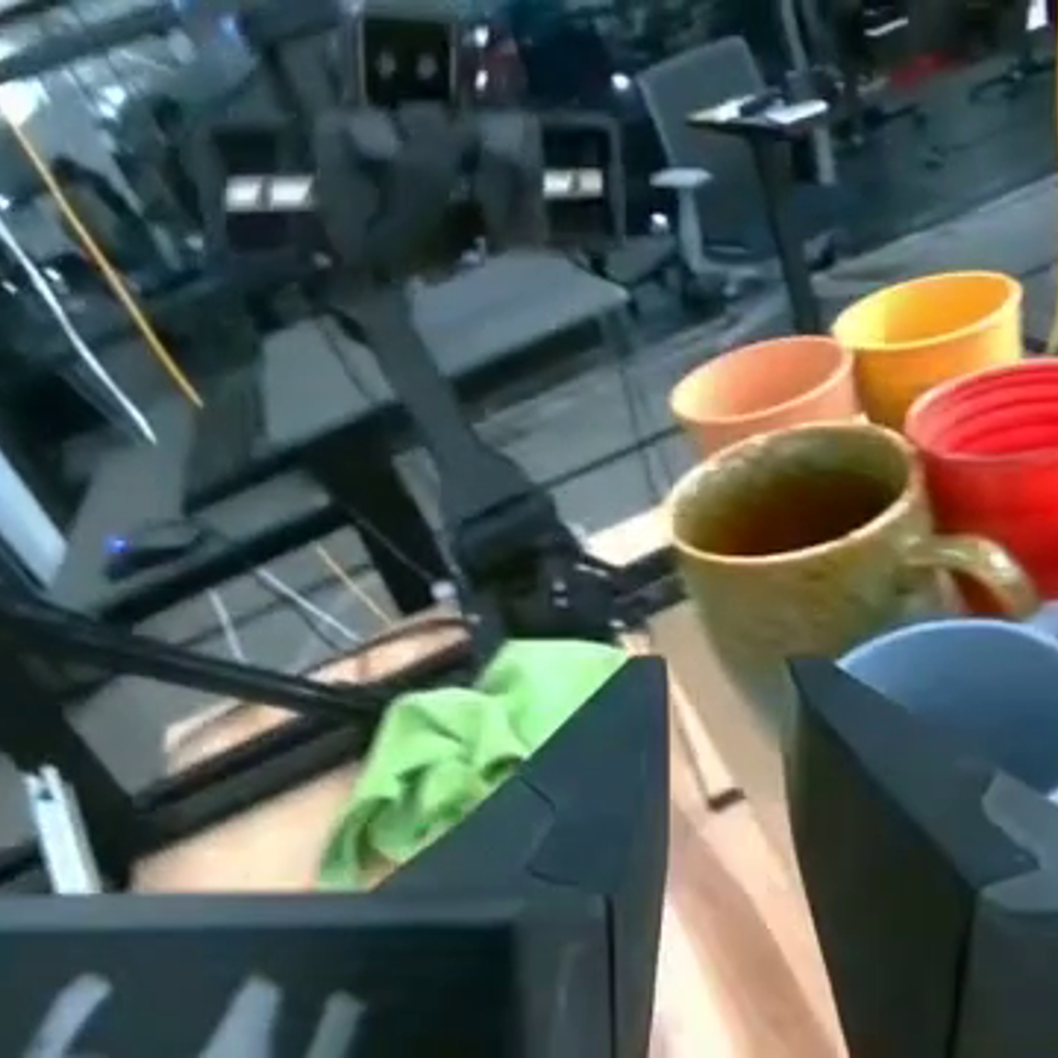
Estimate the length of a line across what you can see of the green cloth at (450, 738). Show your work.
Real size ≈ 23.4 cm
Opposite edges: (321, 865), (551, 641)
Size in pixels = √((551 − 321)² + (865 − 641)²) = 321 px
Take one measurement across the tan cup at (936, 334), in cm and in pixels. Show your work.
Real size ≈ 8.7 cm
Opposite edges: (857, 374), (1020, 293)
Size in pixels = √((1020 − 857)² + (374 − 293)²) = 182 px
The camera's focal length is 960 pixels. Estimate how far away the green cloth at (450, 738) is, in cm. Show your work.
Distance = focal length × real size ÷ size in pixels = 960 × 23.4 ÷ 321 = 70.0 cm
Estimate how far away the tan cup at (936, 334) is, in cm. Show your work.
Distance = focal length × real size ÷ size in pixels = 960 × 8.7 ÷ 182 = 45.9 cm
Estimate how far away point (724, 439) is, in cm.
43.4
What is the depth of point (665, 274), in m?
3.93
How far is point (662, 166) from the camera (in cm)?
349.3
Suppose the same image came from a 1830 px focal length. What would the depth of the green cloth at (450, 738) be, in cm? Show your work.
Distance = focal length × real size ÷ size in pixels = 1830 × 23.4 ÷ 321 = 133.4 cm
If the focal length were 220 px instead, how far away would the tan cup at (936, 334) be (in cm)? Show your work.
Distance = focal length × real size ÷ size in pixels = 220 × 8.7 ÷ 182 = 10.5 cm
